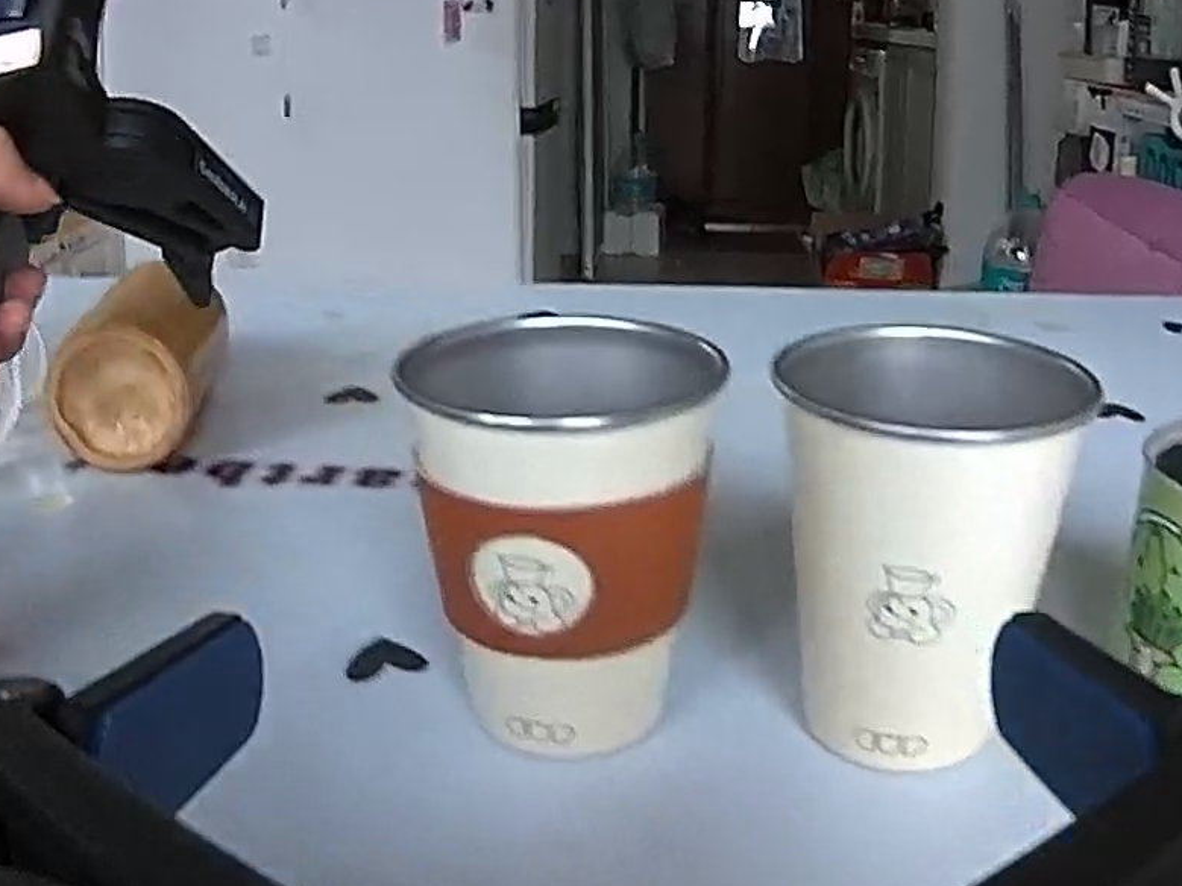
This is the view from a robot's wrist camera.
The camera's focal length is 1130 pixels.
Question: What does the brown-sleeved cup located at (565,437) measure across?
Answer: 6.5 centimetres

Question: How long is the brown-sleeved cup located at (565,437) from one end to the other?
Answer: 11.5 centimetres

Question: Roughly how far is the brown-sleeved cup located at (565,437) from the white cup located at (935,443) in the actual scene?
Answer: 7.9 centimetres

